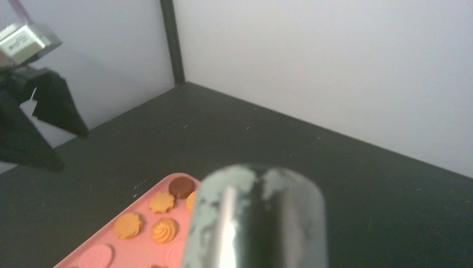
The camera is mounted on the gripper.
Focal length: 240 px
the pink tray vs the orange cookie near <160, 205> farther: The orange cookie
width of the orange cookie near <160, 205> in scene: 4.3 centimetres
